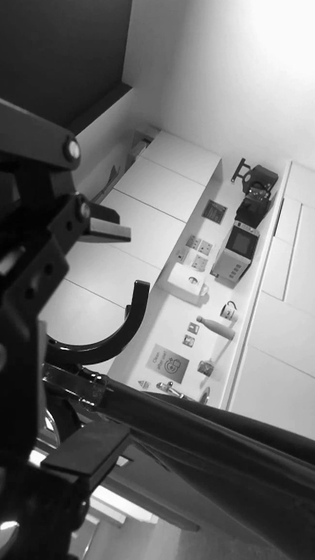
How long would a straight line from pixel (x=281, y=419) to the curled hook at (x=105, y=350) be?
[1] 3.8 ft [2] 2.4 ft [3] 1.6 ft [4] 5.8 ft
[4] 5.8 ft

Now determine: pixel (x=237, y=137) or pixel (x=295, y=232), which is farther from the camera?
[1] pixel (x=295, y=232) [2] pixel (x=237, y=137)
[2] pixel (x=237, y=137)

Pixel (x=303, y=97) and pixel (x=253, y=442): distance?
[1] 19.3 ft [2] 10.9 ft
[2] 10.9 ft

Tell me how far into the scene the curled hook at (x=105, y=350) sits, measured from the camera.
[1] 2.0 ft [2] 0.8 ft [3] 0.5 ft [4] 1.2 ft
[4] 1.2 ft

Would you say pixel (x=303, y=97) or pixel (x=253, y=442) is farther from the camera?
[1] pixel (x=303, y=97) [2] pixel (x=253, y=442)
[1] pixel (x=303, y=97)

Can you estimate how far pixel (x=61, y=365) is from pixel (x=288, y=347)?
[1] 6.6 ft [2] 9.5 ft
[1] 6.6 ft

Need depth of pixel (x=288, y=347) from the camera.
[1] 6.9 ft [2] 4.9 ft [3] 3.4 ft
[1] 6.9 ft

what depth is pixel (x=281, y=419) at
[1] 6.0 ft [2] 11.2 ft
[1] 6.0 ft

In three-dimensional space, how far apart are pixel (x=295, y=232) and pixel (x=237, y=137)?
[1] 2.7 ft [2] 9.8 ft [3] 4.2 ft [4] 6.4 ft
[3] 4.2 ft

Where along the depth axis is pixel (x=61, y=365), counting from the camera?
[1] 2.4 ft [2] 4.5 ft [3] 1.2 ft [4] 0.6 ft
[3] 1.2 ft

